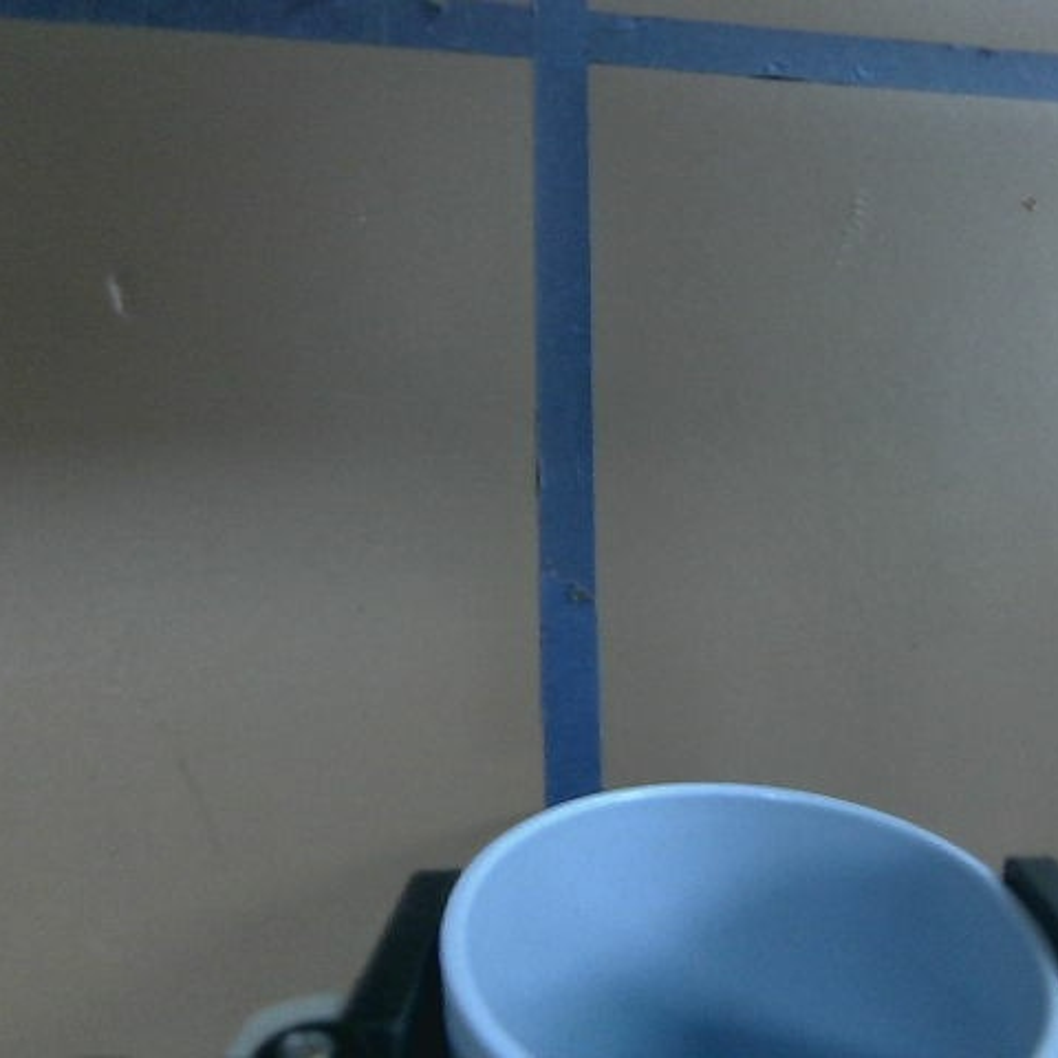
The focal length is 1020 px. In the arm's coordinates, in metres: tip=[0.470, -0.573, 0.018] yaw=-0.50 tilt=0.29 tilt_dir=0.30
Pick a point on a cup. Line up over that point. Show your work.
Cup: pixel (695, 920)
Going straight down, the gripper lands at: (725, 897)
Error right in the image: about -0.005 m
Error up in the image: about -0.004 m
Image right, in the arm's axes = (cos(yaw), sin(yaw)) = (cos(-0.50), sin(-0.50)) = (0.878, -0.479)
Image up, in the arm's axes = (-sin(yaw), cos(yaw)) = (0.479, 0.878)
Move = error right * image right + error up * image up = -0.005 * (0.878, -0.479) + (-0.004) * (0.479, 0.878) = (-0.006, -0.001) m
Goal = tip + move = (0.470, -0.573) + (-0.006, -0.001) = (0.464, -0.574) m
Distance to move = sqrt((-0.006)^2 + (-0.001)^2) = 0.006 m
Lined up before moving (within 0.02 m)? 0.006 < 0.02, so yes
